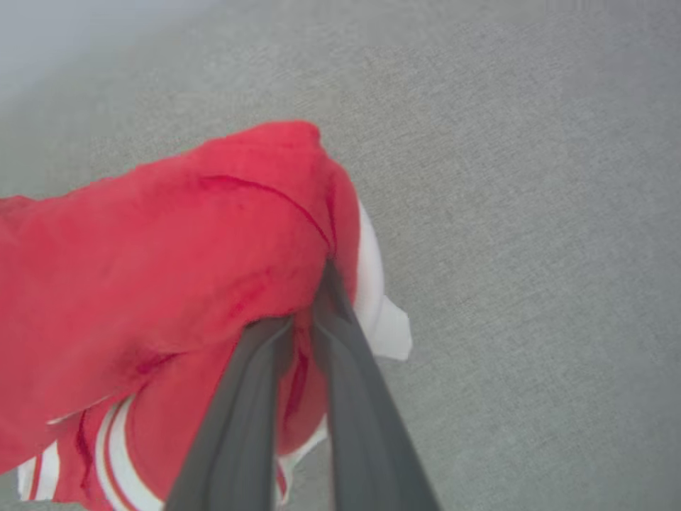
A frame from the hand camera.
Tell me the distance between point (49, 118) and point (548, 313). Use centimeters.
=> 41.2 centimetres
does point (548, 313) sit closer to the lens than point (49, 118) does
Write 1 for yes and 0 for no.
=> 1
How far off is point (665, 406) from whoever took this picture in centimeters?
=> 22.4 centimetres
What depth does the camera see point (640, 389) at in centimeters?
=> 22.4 centimetres
